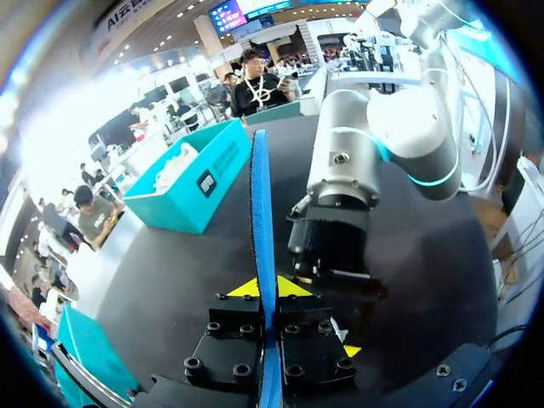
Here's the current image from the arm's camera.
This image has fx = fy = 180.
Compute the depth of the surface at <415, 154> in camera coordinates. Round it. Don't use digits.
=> six inches
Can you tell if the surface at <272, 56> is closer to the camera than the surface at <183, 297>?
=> nope
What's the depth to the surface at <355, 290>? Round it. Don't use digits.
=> nine inches
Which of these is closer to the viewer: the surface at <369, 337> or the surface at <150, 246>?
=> the surface at <369, 337>
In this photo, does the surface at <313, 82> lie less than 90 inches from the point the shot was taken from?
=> nope
